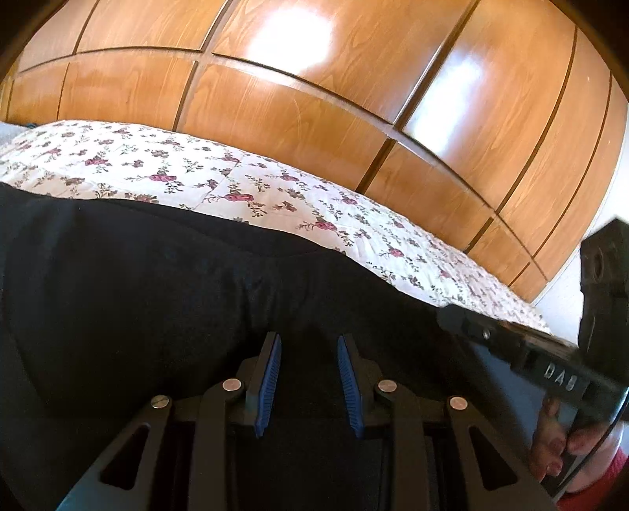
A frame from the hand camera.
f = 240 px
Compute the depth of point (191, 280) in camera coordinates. Approximately 4.7 inches.
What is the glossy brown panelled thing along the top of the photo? A headboard
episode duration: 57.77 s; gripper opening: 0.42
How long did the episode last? 57.77 s
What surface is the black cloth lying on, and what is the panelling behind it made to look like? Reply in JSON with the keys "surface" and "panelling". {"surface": "bed", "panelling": "wood"}
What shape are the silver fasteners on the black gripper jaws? They are round.
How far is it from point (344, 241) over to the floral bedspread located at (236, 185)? Close to 5.3 inches.
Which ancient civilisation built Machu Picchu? Machu Picchu was built by the Inca.
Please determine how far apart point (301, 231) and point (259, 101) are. Approximately 11.4 inches.
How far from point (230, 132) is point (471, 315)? 17.4 inches
